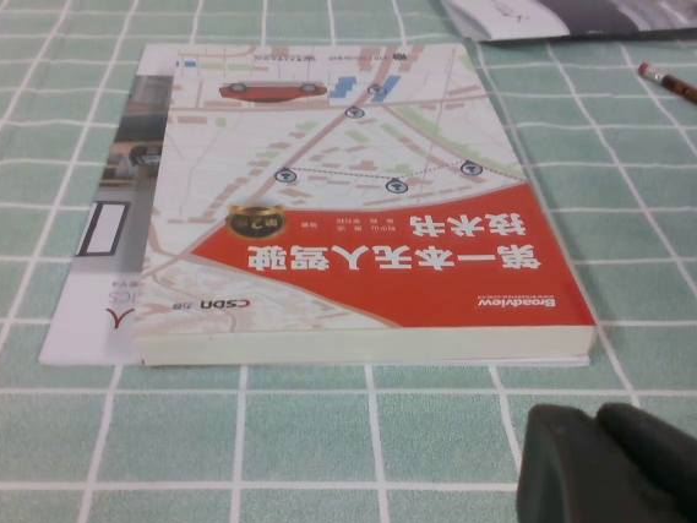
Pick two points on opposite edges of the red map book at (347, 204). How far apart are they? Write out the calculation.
True size ≈ 18.1 cm
Edges: (154, 208), (540, 202)
Size in the image = sqrt((540 - 154)^2 + (208 - 202)^2) = 386 px
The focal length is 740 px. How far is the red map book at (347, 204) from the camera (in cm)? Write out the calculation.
Depth = focal length * true size / size in the image = 740 * 18.1 / 386 = 34.7 cm
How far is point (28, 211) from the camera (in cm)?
38.7
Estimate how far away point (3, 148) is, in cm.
43.3
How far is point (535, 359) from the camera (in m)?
0.294
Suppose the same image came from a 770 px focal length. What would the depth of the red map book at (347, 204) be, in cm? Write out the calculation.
Depth = focal length * true size / size in the image = 770 * 18.1 / 386 = 36.1 cm
